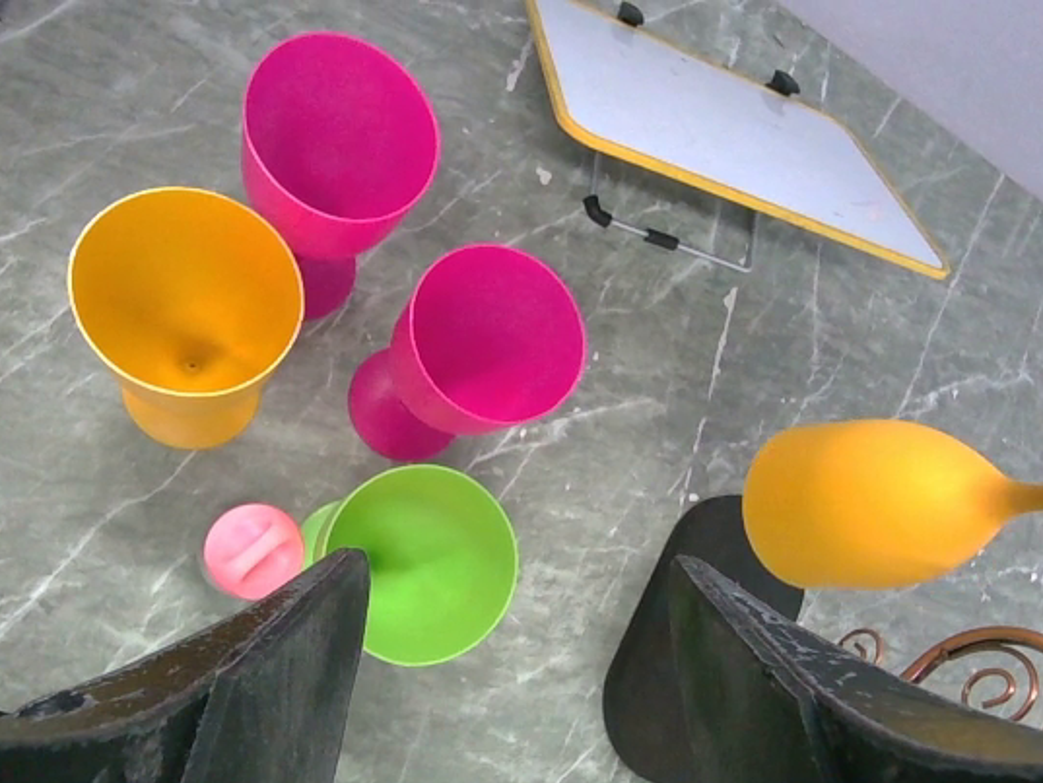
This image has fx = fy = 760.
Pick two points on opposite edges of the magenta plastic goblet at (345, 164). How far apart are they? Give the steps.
Real size ≈ 8.8 cm
Endpoints: (283, 41), (383, 238)
Size in the image = √((383 − 283)² + (238 − 41)²) = 221 px
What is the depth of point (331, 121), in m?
0.365
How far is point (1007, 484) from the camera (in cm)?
29.2
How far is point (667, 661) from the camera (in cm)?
12.4
